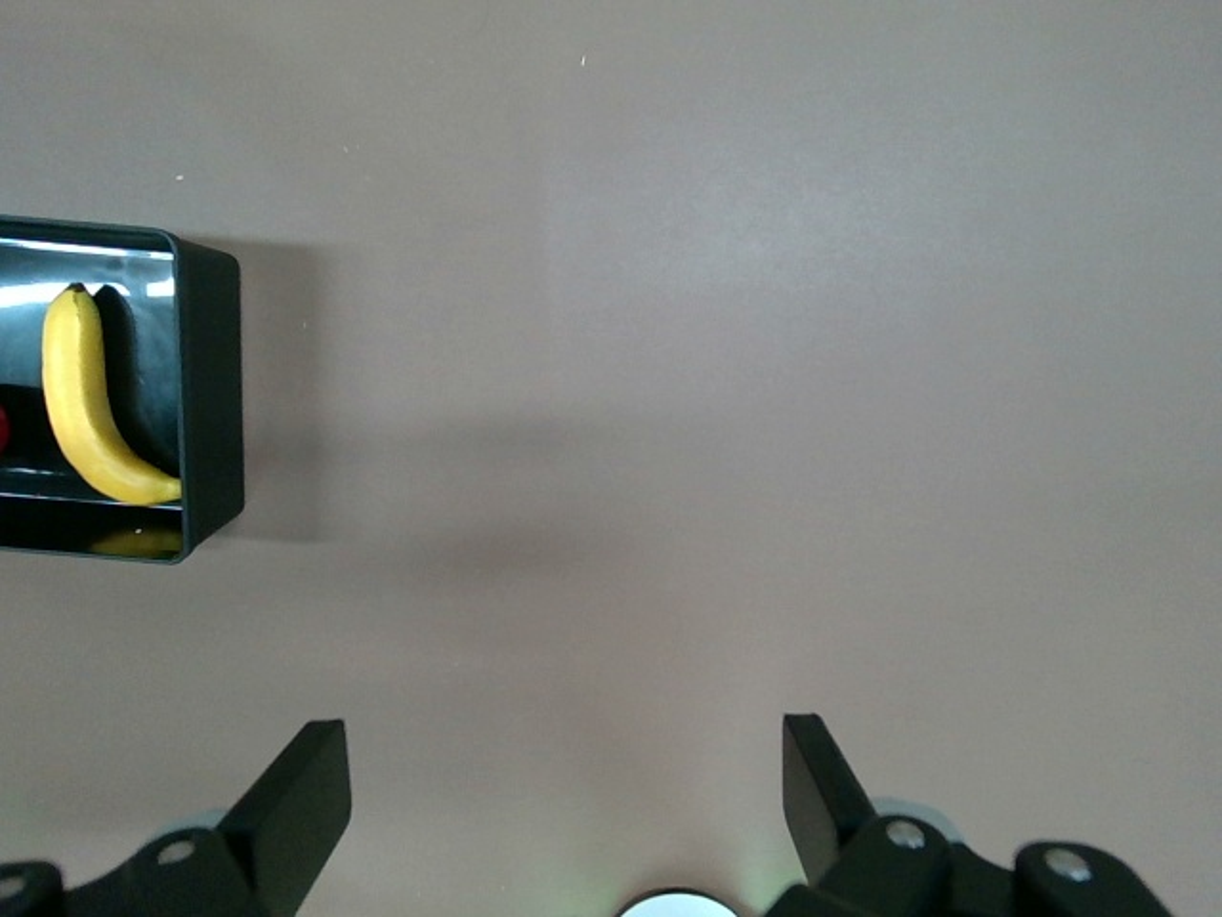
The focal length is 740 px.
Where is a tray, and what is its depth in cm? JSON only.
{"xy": [212, 402], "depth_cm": 56.3}
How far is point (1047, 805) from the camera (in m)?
0.670
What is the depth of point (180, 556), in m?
0.547
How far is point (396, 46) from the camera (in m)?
0.563
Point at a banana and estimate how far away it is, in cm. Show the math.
Position in the image: (84, 411)
Edge pixels: (46, 310), (138, 505)
Apparent span = √((138 - 46)² + (505 - 310)²) = 216 px
Physical span ≈ 16.5 cm
Distance from the camera = focal length · physical span / apparent span = 740 · 16.5 / 216 = 56.5 cm
